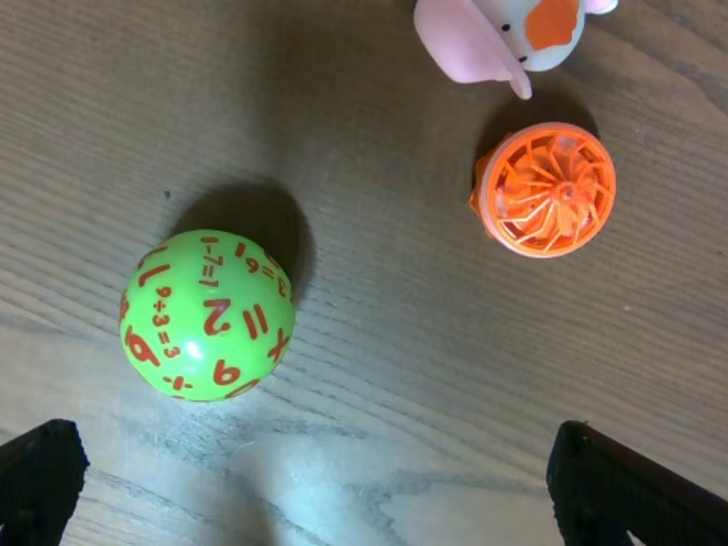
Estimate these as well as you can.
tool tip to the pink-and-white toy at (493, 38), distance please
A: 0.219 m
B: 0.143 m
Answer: B
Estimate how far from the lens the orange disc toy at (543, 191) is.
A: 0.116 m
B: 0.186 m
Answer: B
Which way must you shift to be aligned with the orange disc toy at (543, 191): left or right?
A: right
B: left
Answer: A
